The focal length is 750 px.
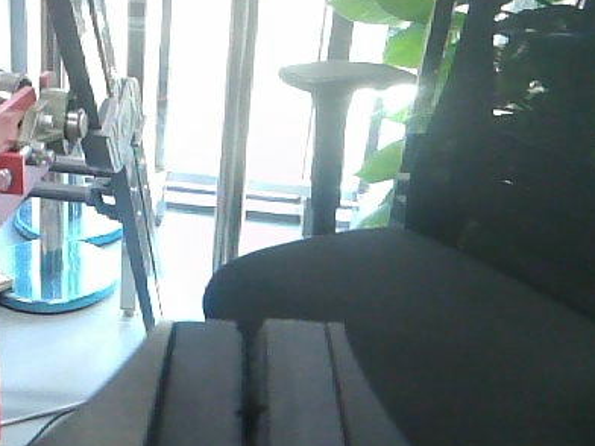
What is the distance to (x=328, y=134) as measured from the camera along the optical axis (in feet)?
3.435

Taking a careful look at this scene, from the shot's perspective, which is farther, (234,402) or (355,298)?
(355,298)

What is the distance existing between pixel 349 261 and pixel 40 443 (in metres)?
1.043

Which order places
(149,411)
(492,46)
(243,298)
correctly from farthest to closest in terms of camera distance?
1. (492,46)
2. (243,298)
3. (149,411)

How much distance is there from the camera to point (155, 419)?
88mm

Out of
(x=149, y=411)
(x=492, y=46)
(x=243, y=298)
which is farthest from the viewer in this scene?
(x=492, y=46)

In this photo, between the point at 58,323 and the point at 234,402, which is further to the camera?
the point at 58,323

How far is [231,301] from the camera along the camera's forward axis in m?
1.012

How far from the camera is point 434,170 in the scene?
135.7cm

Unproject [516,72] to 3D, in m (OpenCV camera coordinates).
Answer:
(0.351, -0.244, 1.244)

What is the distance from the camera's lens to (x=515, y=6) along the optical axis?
1.238m

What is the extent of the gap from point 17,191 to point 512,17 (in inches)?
35.24

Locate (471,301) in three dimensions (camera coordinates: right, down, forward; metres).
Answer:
(0.242, 0.109, 1.079)

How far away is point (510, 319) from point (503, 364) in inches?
4.71

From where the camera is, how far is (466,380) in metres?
0.902

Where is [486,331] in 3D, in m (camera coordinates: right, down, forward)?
(0.243, 0.140, 1.000)

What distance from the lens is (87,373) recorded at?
4.744ft

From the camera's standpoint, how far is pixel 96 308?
1656mm

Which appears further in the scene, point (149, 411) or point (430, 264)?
point (430, 264)

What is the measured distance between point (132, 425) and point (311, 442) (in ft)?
0.067

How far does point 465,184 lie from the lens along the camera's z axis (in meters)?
1.321

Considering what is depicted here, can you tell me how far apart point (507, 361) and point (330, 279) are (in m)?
0.251

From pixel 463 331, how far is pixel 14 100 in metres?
0.626
